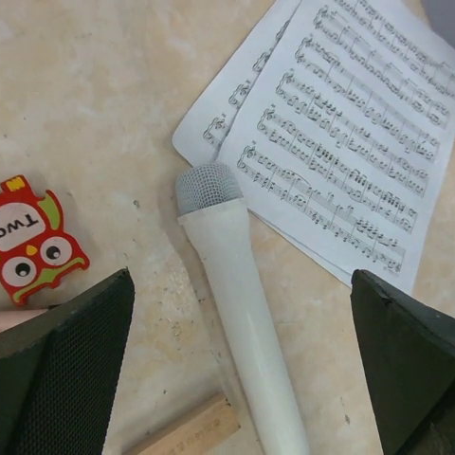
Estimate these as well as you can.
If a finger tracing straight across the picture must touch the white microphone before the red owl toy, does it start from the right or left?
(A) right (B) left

A

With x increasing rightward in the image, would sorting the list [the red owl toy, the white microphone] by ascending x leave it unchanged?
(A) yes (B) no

A

